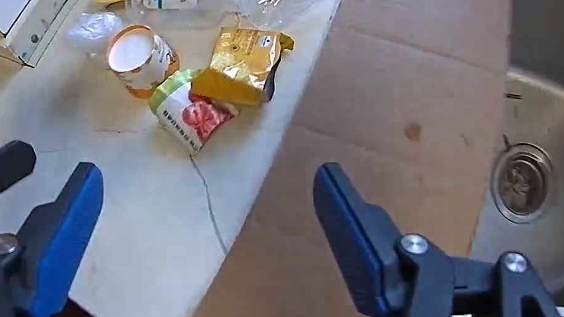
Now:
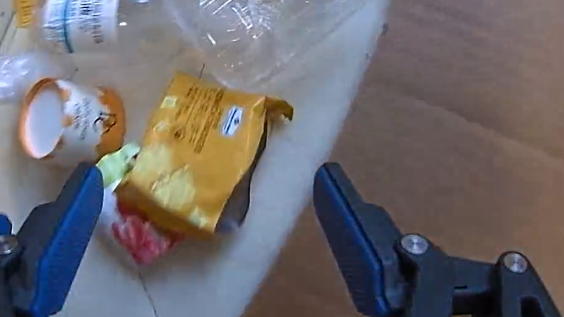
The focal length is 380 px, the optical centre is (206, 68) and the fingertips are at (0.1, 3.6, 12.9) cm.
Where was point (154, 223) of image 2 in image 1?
[216, 103]
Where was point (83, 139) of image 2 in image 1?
[160, 62]
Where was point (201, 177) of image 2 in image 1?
[252, 65]
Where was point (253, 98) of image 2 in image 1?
[275, 32]
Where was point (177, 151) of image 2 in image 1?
[236, 54]
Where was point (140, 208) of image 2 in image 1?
[207, 93]
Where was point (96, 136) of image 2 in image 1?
[166, 64]
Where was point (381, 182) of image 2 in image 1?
[345, 70]
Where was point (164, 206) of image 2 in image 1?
[232, 79]
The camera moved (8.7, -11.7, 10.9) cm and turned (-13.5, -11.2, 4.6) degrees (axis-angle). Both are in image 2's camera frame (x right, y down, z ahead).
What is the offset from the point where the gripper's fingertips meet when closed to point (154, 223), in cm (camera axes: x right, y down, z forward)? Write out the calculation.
In image 1: (216, 103)
Lens distortion: small
With the camera's turn undone = (216, 103) rotated by (13.5, 11.2, -4.6) degrees = (291, 9)
Parallax in y = 9 - 223 = -214 px
Pixels from centre = 9 - 68 = -59 px
Depth = (focal length * move down - pixels from centre * move ahead) / parallax = (380 * (-11.7) - (-59) * 10.9) / (-214) = (-4446 - (-643.1)) / (-214) = -3802.9 / (-214) = 17.8 cm
Right of the camera: about -2.6 cm
Down from the camera: about 7.8 cm
Offset = (right, down, depth) - fingertips = (-2.6, 7.8, 17.8) - (0.1, 3.6, 12.9) = (-2.7, 4.2, 4.9) cm
If I closed now, would that point be between the fingertips? no
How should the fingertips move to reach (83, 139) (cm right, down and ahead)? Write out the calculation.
In image 1: (160, 62)
Lens distortion: small
With the camera's turn undone = (160, 62) rotated by (13.5, 11.2, -4.6) degrees = (231, -29)
Parallax in y = -29 - 139 = -168 px
Pixels from centre = -29 - 68 = -97 px
Depth = (focal length * move down - pixels from centre * move ahead) / parallax = (380 * (-11.7) - (-97) * 10.9) / (-168) = (-4446 - (-1057.3)) / (-168) = -3388.7 / (-168) = 20.2 cm
Right of the camera: about -6.9 cm
Down from the camera: about 4.0 cm
Offset = (right, down, depth) - fingertips = (-6.9, 4.0, 20.2) - (0.1, 3.6, 12.9) = (-7.0, 0.4, 7.3) cm
If I closed now, would that point be between the fingertips? no
